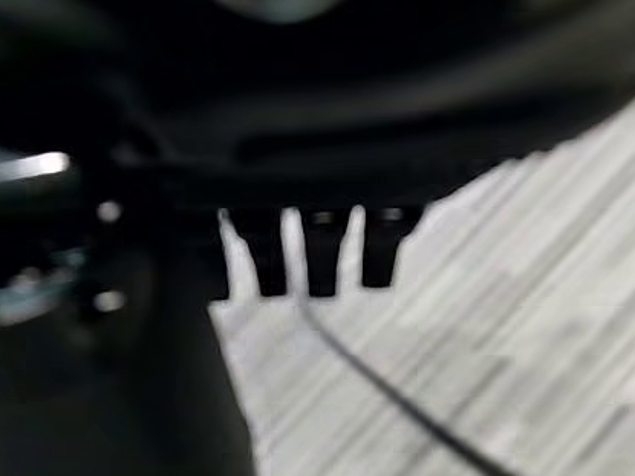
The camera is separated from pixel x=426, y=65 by 51 mm.
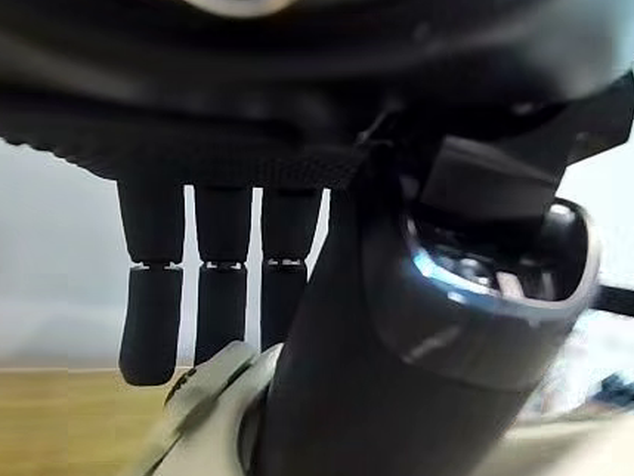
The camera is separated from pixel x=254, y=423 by 91 mm.
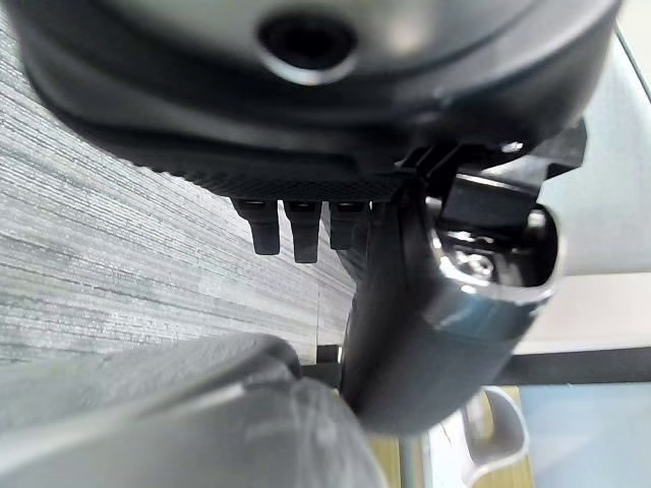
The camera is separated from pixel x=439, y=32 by 44 mm.
